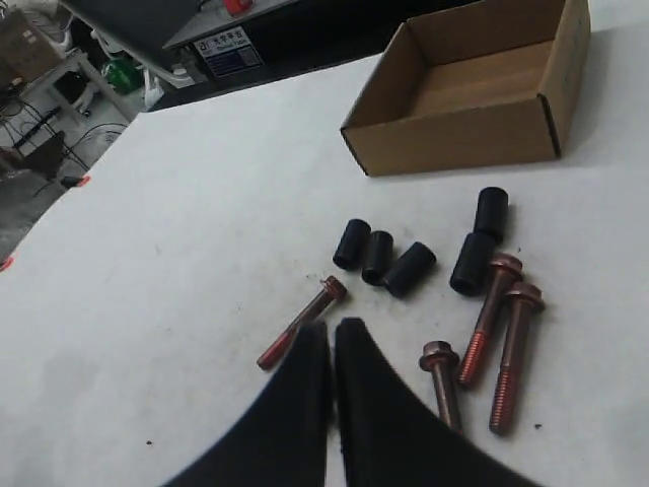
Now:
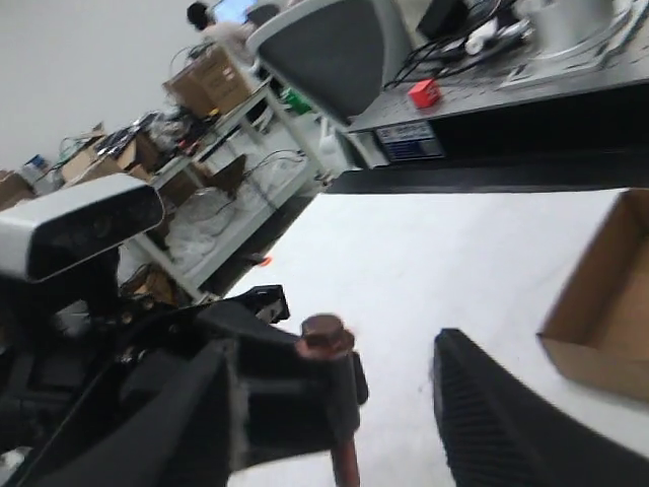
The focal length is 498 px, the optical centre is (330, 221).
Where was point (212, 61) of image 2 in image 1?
[8, 22]
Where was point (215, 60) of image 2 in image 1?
[11, 21]
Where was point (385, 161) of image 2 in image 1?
[208, 80]
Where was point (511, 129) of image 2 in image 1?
[319, 20]
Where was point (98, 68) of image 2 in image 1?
out of view
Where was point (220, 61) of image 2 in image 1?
[18, 23]
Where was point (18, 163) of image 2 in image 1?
out of view
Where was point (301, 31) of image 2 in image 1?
out of view
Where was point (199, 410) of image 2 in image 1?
on the gripper
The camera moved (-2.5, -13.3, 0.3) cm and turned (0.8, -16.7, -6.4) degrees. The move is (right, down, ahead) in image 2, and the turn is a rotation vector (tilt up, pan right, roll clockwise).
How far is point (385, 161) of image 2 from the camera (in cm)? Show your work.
Same point in image 1: (208, 80)
Lens distortion: small
Without the rotation = (208, 80) rotated by (-0.8, 16.7, 6.4) degrees = (371, 86)
Disparity in y = 86 - 161 = -75 px
Pixels from centre = 86 - 221 = -135 px
Depth = (focal length * move down - pixels from centre * move ahead) / disparity = (498 * (-13.3) - (-135) * 0.3) / (-75) = (-6623.4 - (-40.5)) / (-75) = -6582.9 / (-75) = 87.8 cm
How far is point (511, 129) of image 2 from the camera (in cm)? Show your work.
Same point in image 1: (319, 20)
Lens distortion: small
Without the rotation = (319, 20) rotated by (-0.8, 16.7, 6.4) degrees = (490, 28)
Disparity in y = 28 - 129 = -101 px
Pixels from centre = 28 - 221 = -193 px
Depth = (focal length * move down - pixels from centre * move ahead) / disparity = (498 * (-13.3) - (-193) * 0.3) / (-101) = (-6623.4 - (-57.9)) / (-101) = -6565.5 / (-101) = 65.0 cm
